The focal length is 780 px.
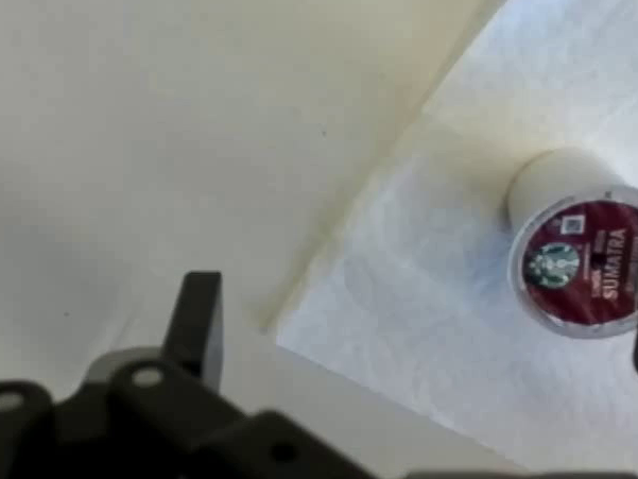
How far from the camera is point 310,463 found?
88 mm

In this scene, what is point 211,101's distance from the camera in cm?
26.0

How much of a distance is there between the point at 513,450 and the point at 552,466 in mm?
17

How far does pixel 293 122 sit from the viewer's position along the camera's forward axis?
262mm

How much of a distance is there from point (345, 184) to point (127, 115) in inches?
3.10

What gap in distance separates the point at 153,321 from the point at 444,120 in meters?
0.135

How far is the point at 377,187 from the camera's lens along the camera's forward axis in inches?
10.67

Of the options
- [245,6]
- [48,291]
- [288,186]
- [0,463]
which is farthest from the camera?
[48,291]

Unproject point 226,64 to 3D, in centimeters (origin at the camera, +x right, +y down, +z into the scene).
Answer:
(-3.1, -5.8, 25.4)

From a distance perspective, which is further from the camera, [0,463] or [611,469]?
[611,469]

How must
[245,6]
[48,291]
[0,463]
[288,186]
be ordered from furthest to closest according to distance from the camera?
[48,291]
[288,186]
[245,6]
[0,463]

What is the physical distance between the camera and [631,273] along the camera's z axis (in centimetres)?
23.5

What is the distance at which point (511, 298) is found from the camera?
0.288 meters

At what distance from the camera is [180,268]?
0.955 ft

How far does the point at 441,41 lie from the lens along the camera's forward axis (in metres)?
0.247

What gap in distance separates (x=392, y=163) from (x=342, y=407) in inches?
4.22

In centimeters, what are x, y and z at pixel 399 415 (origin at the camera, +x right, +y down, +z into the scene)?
(3.2, 7.0, 31.6)

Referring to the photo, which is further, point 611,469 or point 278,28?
point 611,469

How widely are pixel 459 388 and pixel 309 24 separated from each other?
152mm

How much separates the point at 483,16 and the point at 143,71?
0.111m

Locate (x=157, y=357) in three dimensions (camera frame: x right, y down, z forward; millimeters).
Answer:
(-25, 19, 122)

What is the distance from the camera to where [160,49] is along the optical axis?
25.3 centimetres
